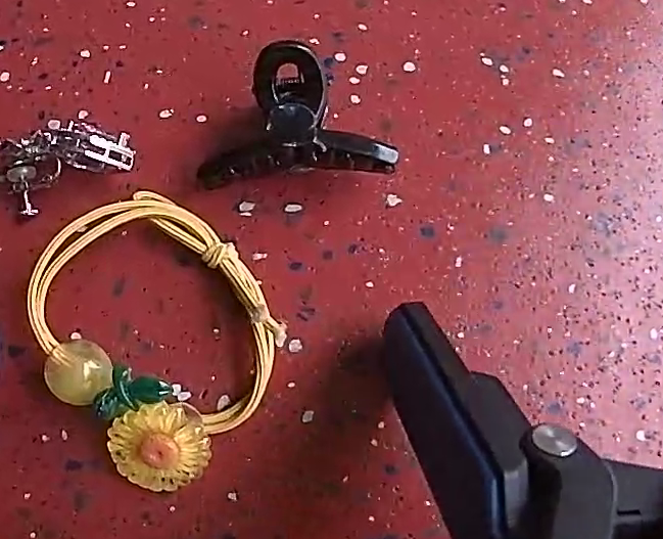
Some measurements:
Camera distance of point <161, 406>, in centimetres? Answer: ~11.4 cm
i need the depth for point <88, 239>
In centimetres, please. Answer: ~12.1 cm
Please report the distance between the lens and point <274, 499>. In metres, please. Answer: ~0.119 m
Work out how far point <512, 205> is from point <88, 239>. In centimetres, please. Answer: ~9.7 cm
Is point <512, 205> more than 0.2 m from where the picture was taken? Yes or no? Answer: no
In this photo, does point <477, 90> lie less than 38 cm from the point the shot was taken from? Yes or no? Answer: yes
